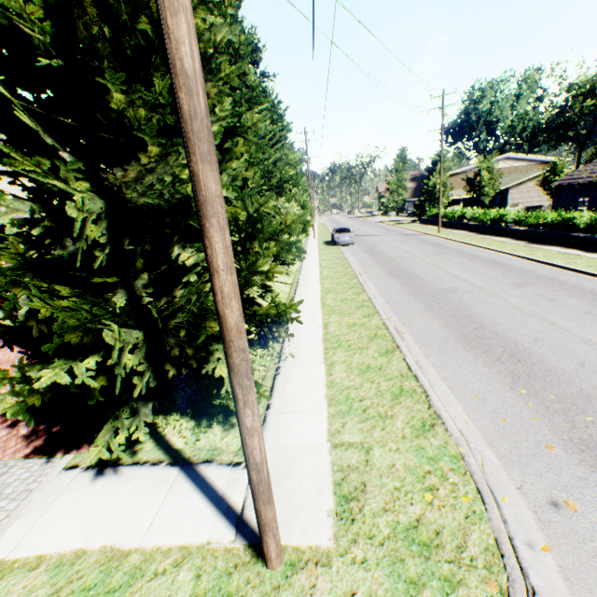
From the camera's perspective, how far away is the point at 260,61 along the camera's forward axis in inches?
538

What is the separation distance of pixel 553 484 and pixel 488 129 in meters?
85.5

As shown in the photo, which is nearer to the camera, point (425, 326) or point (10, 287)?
point (10, 287)

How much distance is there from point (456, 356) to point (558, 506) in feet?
12.4

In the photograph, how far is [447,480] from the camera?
400 cm

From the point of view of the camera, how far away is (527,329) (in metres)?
8.10

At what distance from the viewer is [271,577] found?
3148 mm

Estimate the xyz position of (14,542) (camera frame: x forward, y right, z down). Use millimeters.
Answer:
(3803, -3619, 3108)

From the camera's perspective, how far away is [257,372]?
23.8ft

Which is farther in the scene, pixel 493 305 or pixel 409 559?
pixel 493 305

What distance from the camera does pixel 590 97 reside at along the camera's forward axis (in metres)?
53.8

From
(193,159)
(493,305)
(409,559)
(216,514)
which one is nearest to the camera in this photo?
(193,159)

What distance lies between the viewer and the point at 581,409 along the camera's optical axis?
201 inches

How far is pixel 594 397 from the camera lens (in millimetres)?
5348

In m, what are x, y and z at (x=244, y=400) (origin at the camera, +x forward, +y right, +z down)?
(2.61, -0.47, 0.89)

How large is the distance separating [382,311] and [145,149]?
869 centimetres

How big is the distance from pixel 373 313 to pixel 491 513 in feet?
22.7

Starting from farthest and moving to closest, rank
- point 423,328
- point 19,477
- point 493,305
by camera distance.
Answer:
1. point 493,305
2. point 423,328
3. point 19,477

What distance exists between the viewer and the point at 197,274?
4.82 m

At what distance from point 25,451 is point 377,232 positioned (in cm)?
3542

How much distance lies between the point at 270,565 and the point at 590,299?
1199cm

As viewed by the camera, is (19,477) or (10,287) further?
(19,477)

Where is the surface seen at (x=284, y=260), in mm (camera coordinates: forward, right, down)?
(10461, -474, -1324)
